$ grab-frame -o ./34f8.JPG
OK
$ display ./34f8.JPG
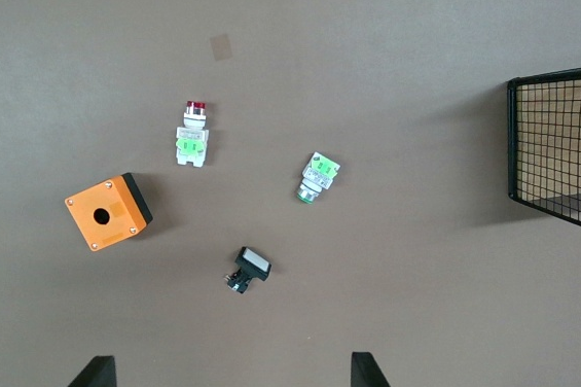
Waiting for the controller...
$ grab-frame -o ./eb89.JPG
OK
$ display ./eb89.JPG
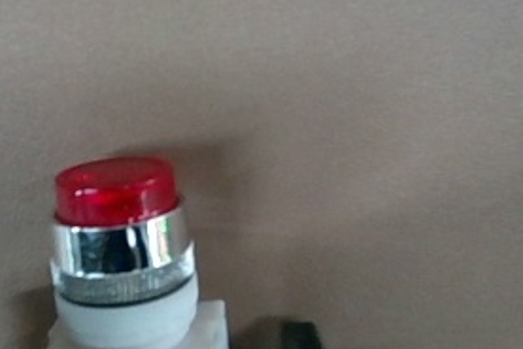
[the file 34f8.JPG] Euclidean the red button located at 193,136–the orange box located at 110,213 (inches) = 5.7
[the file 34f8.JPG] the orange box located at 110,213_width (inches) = 3.4
